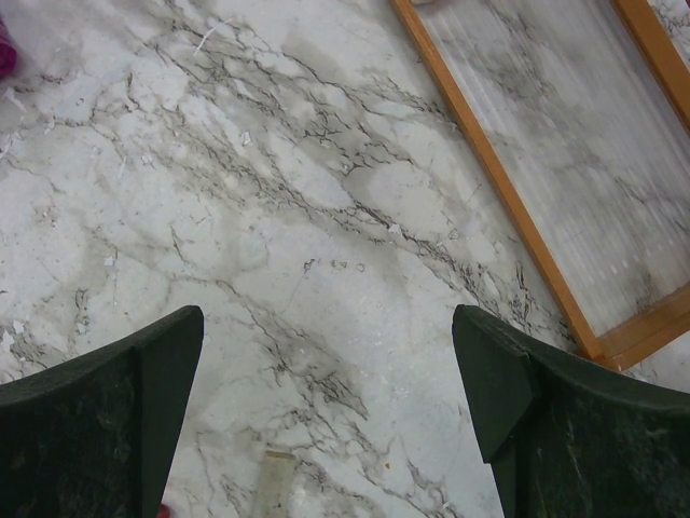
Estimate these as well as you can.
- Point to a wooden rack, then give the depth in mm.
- (507, 205), 289 mm
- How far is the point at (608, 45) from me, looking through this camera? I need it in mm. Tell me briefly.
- Somewhere near 337 mm.
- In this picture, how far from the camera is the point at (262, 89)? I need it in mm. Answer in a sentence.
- The point at (262, 89) sits about 304 mm away.
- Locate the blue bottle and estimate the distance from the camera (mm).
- This photo doesn't show any blue bottle.
